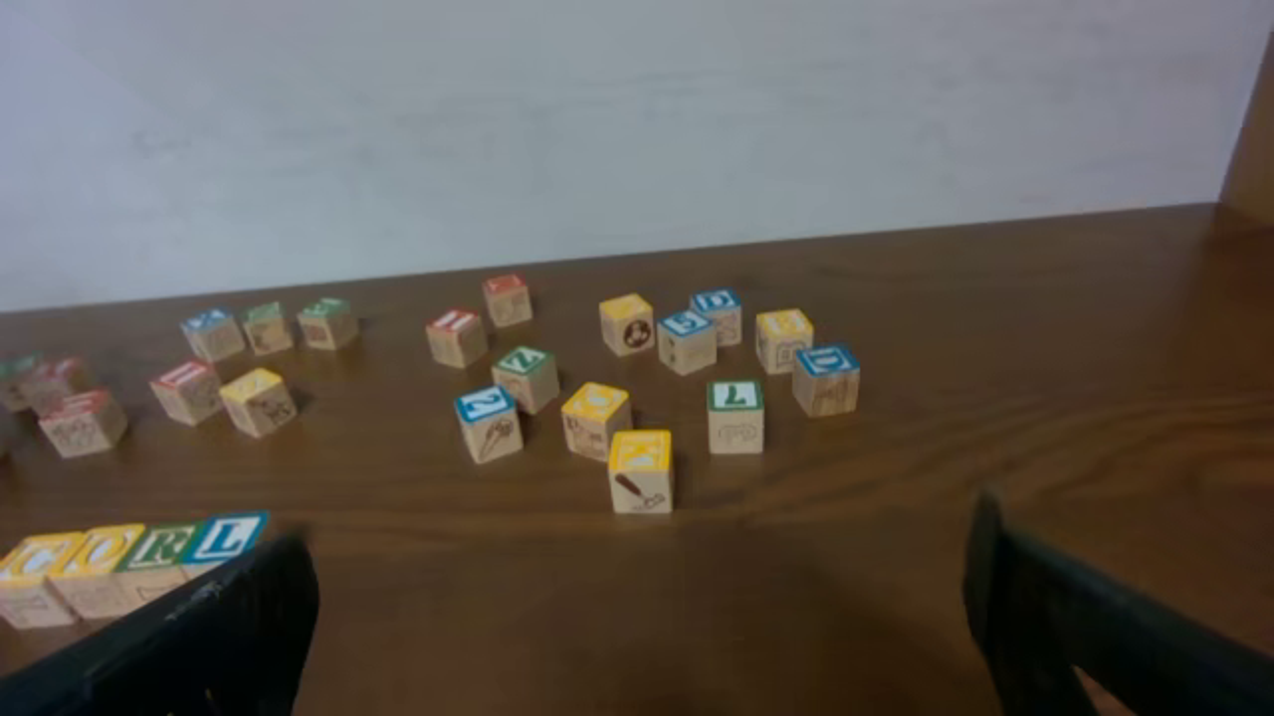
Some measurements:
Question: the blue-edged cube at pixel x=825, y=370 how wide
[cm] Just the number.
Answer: 3.8

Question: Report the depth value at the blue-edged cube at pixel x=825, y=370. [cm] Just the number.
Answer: 37.5

